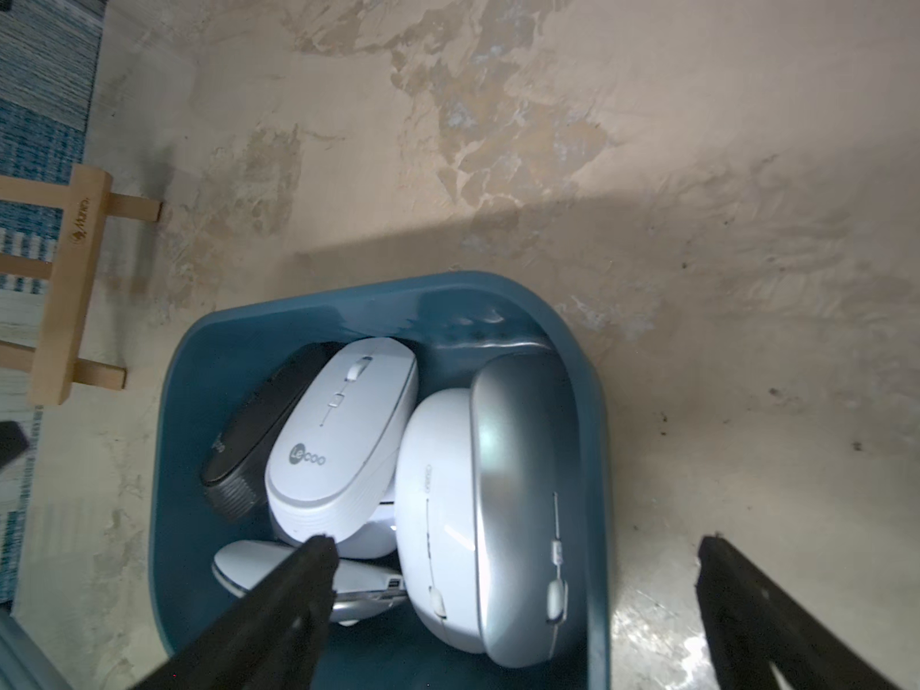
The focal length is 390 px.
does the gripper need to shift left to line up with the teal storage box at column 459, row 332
yes
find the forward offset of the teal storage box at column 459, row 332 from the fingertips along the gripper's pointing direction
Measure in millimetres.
The teal storage box at column 459, row 332: 114 millimetres.
